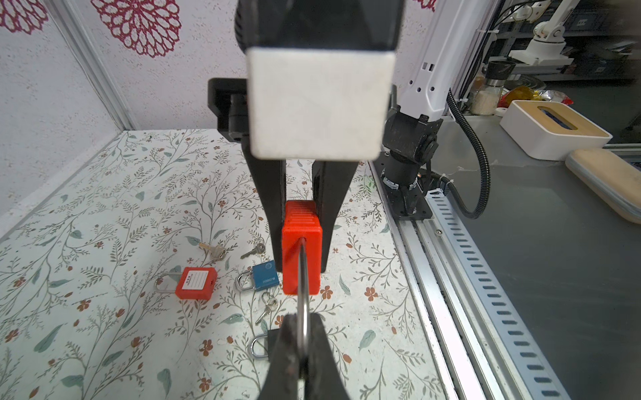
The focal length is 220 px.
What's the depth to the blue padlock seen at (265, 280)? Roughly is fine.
Around 0.33 m.

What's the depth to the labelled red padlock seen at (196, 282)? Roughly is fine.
Around 0.32 m.

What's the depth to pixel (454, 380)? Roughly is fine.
Around 0.26 m.

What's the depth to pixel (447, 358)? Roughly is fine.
Around 0.27 m.

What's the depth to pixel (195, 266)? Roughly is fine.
Around 0.36 m.

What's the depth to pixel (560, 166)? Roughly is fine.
Around 0.51 m.

